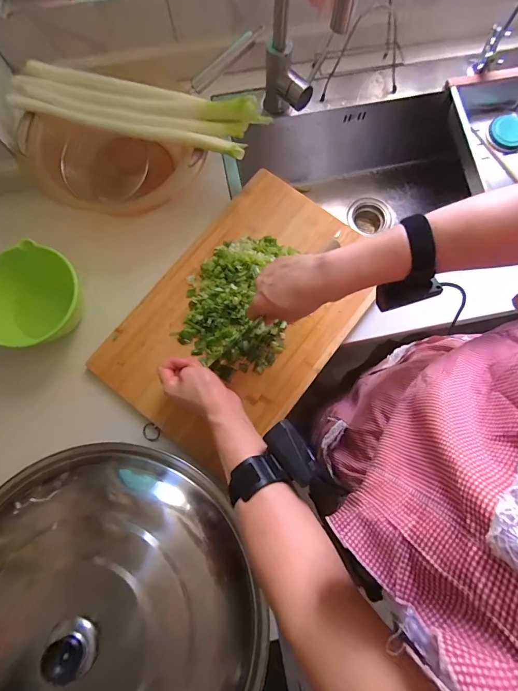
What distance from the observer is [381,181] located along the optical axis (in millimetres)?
856

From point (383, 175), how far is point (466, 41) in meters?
0.295

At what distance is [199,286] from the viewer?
565 millimetres

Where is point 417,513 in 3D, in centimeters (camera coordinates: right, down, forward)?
(9.9, 10.4, 21.0)

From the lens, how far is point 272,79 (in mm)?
602

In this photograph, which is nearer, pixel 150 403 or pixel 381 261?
pixel 381 261

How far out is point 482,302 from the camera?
22.99 inches

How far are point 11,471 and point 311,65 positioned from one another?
927mm

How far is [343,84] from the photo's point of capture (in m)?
0.659

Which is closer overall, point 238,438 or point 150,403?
point 238,438

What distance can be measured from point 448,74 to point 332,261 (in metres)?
0.665

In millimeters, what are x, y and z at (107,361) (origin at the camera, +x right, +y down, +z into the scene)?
(-246, 25, 548)

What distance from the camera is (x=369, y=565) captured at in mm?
212

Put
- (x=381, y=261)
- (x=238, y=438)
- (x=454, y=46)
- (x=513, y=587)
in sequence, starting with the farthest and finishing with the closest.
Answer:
(x=454, y=46)
(x=238, y=438)
(x=381, y=261)
(x=513, y=587)

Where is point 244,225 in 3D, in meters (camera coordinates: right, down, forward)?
(-0.025, -0.216, 0.598)

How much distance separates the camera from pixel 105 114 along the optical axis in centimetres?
52.9

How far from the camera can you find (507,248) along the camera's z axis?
311 millimetres

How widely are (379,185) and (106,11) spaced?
658 mm

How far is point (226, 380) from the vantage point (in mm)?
540

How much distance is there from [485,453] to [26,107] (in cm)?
74.8

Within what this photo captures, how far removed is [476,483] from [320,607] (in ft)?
0.550

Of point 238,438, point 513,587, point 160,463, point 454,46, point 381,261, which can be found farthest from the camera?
point 454,46
